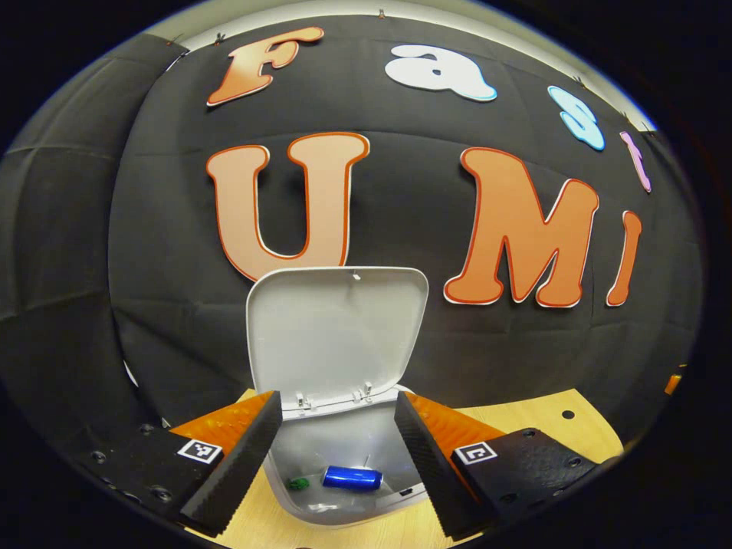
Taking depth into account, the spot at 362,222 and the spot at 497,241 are 0.251 metres apart.
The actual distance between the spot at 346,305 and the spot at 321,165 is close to 0.281 metres.
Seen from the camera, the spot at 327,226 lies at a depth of 0.411 metres.
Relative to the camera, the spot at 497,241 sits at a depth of 0.407 metres.
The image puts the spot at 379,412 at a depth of 0.344 metres.
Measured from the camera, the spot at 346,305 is 0.265 metres away.
